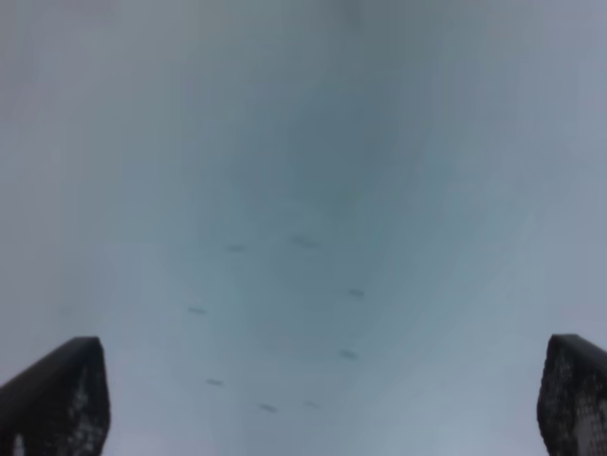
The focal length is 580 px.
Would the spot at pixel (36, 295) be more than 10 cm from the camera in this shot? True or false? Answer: True
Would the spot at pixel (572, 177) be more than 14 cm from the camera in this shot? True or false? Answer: True
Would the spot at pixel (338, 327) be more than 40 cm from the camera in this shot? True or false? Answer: False
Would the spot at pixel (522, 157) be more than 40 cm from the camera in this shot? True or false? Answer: False
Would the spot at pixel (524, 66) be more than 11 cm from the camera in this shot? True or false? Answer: True
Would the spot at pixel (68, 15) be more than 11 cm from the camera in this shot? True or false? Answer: True
